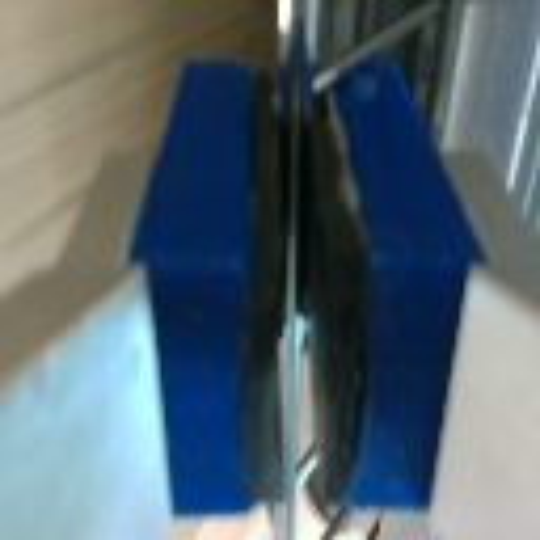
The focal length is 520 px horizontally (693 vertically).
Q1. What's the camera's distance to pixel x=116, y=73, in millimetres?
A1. about 146 millimetres

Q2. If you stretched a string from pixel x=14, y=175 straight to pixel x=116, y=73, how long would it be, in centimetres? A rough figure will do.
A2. about 3 centimetres

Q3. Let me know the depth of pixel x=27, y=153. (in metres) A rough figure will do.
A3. about 0.13 metres

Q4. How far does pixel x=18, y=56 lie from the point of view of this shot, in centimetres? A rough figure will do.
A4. about 12 centimetres

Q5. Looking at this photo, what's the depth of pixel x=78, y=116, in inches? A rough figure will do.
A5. about 5 inches

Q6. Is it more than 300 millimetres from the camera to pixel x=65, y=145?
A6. no

